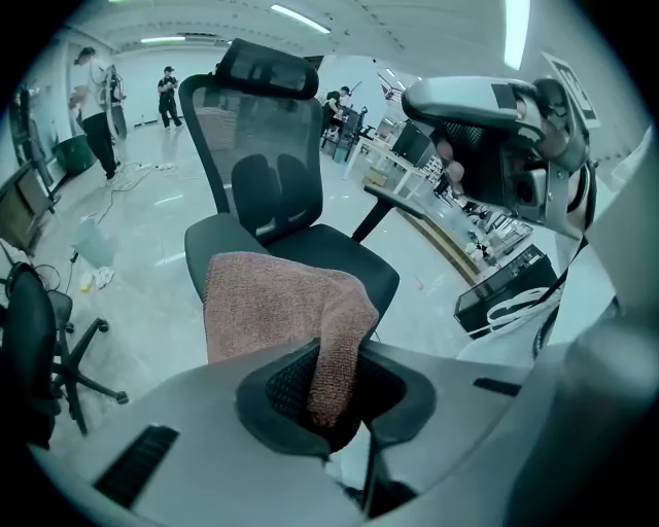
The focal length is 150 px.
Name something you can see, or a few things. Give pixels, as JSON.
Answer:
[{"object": "cloth", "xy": [269, 310]}]

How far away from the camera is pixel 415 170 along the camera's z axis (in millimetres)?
1810

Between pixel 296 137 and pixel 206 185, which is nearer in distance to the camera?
pixel 296 137

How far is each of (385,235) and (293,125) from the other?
163.7 cm

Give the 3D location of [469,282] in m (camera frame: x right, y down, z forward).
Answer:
(2.272, 0.320, 2.046)

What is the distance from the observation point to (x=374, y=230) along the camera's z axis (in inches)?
72.19

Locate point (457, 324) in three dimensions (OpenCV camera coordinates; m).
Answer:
(1.392, 0.676, 1.357)

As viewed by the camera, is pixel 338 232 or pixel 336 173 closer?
pixel 338 232

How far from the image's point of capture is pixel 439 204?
367.6 centimetres

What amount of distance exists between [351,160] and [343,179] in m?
0.37

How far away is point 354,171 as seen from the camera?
318.0 centimetres

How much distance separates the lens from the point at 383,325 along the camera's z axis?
1072 mm

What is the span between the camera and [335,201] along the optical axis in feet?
6.36

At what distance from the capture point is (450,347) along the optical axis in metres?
1.14

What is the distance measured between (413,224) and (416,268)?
113.5 centimetres

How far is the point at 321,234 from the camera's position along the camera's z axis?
684 mm

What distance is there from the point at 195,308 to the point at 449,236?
3468mm

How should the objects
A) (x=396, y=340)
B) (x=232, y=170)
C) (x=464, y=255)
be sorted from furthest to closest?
(x=464, y=255) > (x=396, y=340) > (x=232, y=170)
